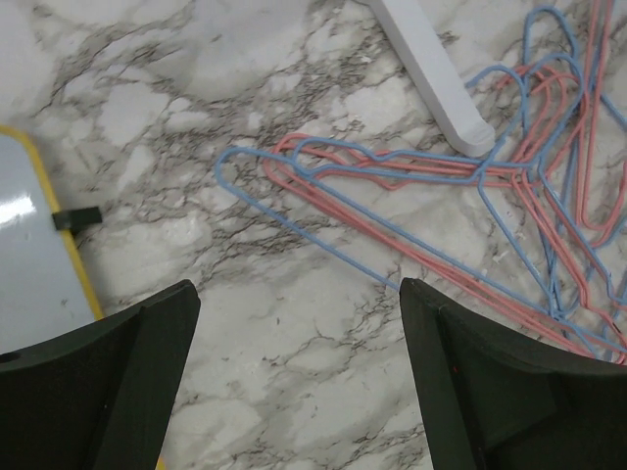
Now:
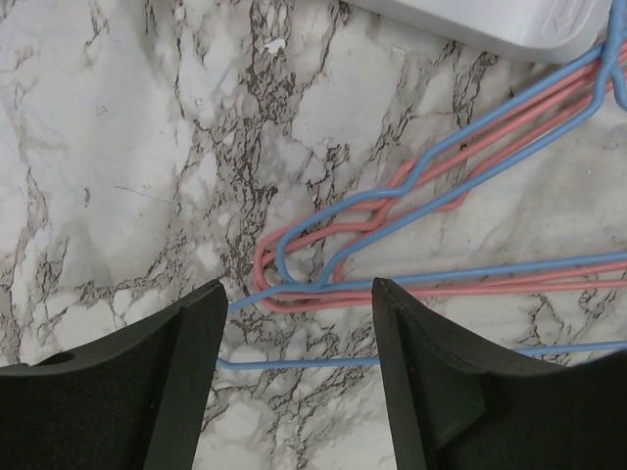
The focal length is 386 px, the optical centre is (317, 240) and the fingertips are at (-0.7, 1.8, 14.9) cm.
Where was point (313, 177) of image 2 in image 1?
[339, 126]
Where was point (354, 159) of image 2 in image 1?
[362, 133]
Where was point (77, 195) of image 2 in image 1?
[211, 33]
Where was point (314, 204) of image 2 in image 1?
[330, 137]
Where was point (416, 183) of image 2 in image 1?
[385, 162]
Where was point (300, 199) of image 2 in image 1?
[324, 131]
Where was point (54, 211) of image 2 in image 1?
[189, 28]
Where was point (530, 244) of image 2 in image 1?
[411, 234]
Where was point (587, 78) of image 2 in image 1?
[470, 171]
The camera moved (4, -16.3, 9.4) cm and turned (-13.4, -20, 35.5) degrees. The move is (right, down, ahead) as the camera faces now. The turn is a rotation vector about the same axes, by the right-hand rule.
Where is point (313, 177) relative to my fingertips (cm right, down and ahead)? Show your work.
In image 1: (339, 126)
Lens distortion: small
Corrected for the turn = (339, 126) rotated by (13.4, 20, -35.5) degrees = (368, -20)
Shift in y = -20 − 177 = -197 px
Pixels from centre = -20 − 240 = -260 px
Depth = (focal length × move down − pixels from centre × move ahead) / shift = (386 × (-16.3) − (-260) × 9.4) / (-197) = (-6291.8 − (-2444)) / (-197) = -3847.8 / (-197) = 19.5 cm
Right of the camera = (x − centre x) × depth / focal length = (313 − 317) × 19.5 / 386 = -0.2 cm
Down from the camera = (y − centre y) × depth / focal length = (177 − 240) × 19.5 / 386 = -3.2 cm
From the fingertips = (right, down, depth) − fingertips = (-0.2, -3.2, 19.5) − (-0.7, 1.8, 14.9) = (0.5, -5.0, 4.6) cm
Would closing now pinch that exact spot? no
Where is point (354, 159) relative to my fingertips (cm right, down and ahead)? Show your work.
In image 1: (362, 133)
Lens distortion: small
Corrected for the turn = (362, 133) rotated by (13.4, 20, -35.5) degrees = (395, -34)
Shift in y = -34 − 159 = -193 px
Pixels from centre = -34 − 240 = -274 px
Depth = (focal length × move down − pixels from centre × move ahead) / shift = (386 × (-16.3) − (-274) × 9.4) / (-193) = (-6291.8 − (-2575.6)) / (-193) = -3716.2 / (-193) = 19.3 cm
Right of the camera = (x − centre x) × depth / focal length = (354 − 317) × 19.3 / 386 = 1.9 cm
Down from the camera = (y − centre y) × depth / focal length = (159 − 240) × 19.3 / 386 = -4.0 cm
From the fingertips = (right, down, depth) − fingertips = (1.9, -4.0, 19.3) − (-0.7, 1.8, 14.9) = (2.6, -5.8, 4.4) cm
Would closing now pinch that exact spot? no
